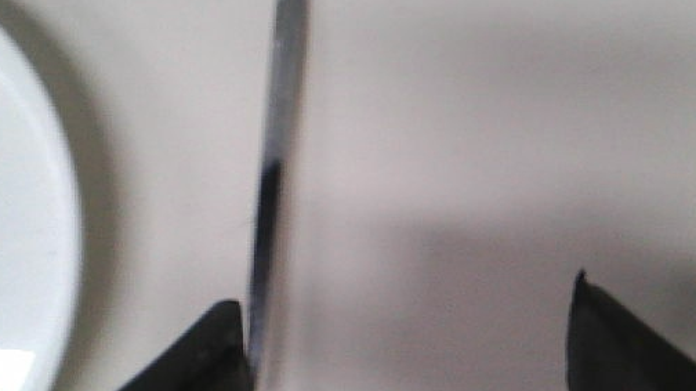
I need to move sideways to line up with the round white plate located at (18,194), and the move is 11.1 centimetres left.
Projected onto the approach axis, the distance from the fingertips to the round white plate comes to 8.1 centimetres.
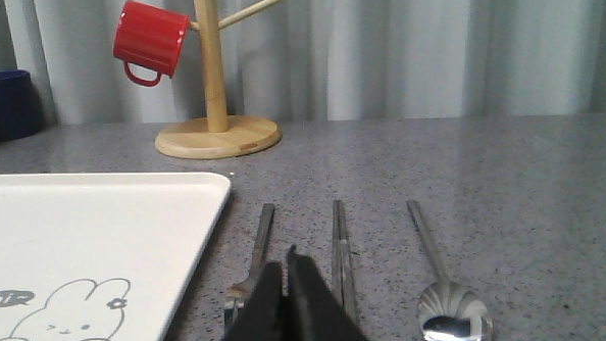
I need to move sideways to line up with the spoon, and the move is 8.8 centimetres right.
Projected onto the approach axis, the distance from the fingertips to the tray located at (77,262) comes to 20.3 centimetres.
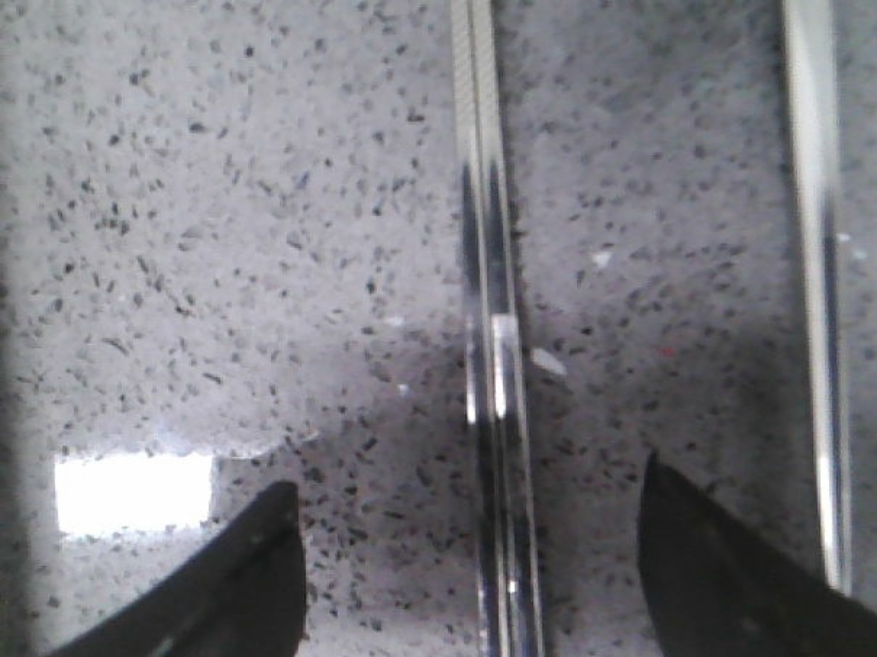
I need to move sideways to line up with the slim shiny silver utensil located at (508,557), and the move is 0.6 centimetres right.
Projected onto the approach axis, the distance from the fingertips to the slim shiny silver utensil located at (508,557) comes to 1.7 centimetres.
